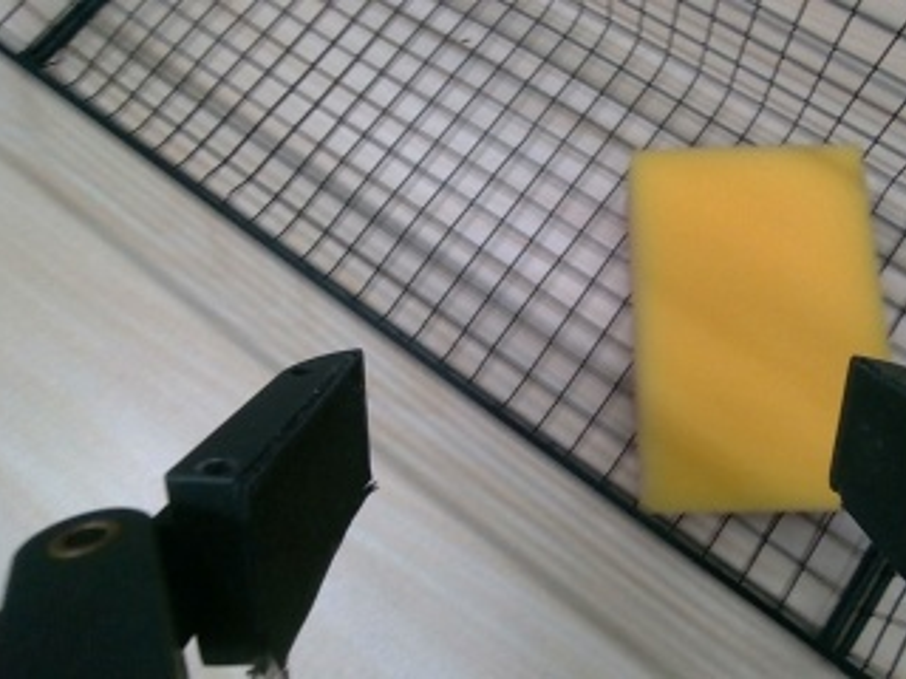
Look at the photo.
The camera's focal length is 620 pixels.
What is the longest dimension of the yellow sponge located at column 754, row 326?
=> approx. 10.7 cm
How wide is the yellow sponge located at column 754, row 326 from the gripper's point of view?
=> approx. 7.0 cm
What depth does the camera see the yellow sponge located at column 754, row 326 at?
=> approx. 17.4 cm
